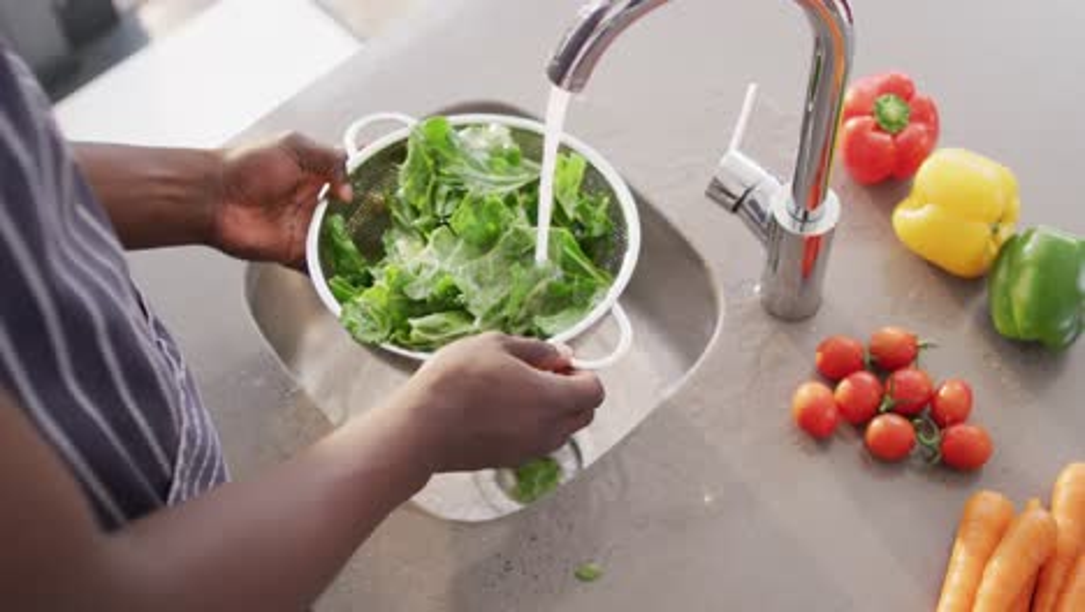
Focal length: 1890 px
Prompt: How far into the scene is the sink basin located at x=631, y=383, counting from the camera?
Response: roughly 1.45 metres

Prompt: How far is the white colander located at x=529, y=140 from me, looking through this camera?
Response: roughly 1.41 metres

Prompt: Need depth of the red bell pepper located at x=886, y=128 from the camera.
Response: roughly 1.41 metres

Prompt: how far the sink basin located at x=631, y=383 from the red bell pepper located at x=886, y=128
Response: roughly 0.27 metres

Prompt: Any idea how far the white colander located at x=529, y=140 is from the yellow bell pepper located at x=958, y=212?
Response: roughly 0.32 metres

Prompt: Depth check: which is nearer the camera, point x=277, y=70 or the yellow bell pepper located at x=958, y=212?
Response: the yellow bell pepper located at x=958, y=212

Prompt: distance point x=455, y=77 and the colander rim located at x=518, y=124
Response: roughly 0.15 metres

